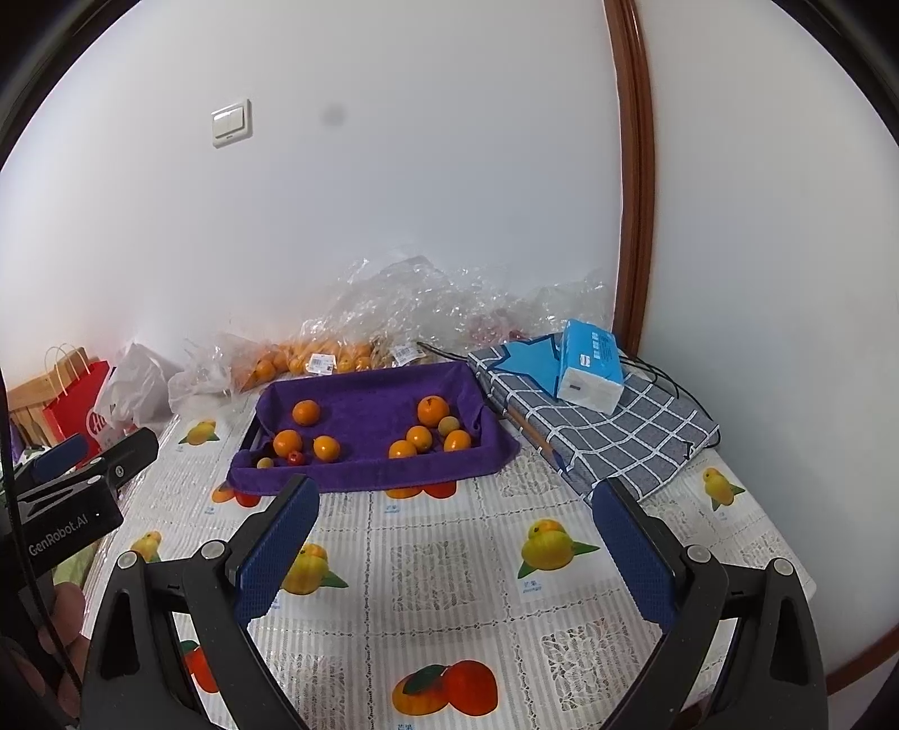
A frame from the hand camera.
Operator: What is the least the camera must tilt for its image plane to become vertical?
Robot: Approximately 29 deg
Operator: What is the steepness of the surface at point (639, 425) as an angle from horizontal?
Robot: Approximately 12 deg
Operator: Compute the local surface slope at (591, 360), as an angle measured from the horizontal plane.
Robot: Approximately 13 deg
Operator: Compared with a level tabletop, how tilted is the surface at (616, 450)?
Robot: Approximately 12 deg
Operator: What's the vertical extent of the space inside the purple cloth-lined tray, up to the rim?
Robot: Approximately 0.031 meters
